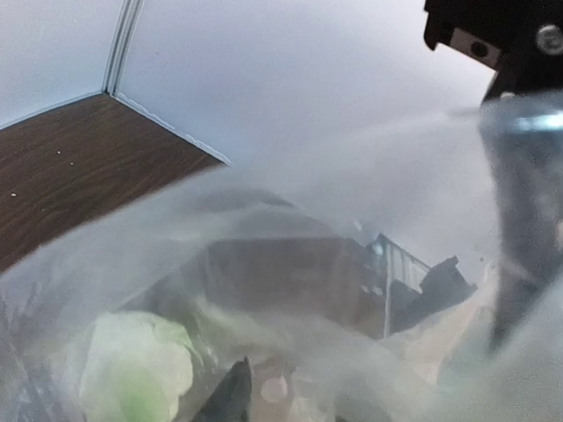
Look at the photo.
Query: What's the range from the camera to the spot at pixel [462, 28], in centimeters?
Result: Roughly 7.3 cm
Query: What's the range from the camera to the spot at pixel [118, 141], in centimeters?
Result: Roughly 45.9 cm
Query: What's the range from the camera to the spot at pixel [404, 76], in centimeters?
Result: Roughly 44.2 cm
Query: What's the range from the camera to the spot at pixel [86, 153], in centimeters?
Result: Roughly 40.1 cm
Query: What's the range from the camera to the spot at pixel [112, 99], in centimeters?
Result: Roughly 54.9 cm
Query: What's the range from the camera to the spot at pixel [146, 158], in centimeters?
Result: Roughly 46.2 cm
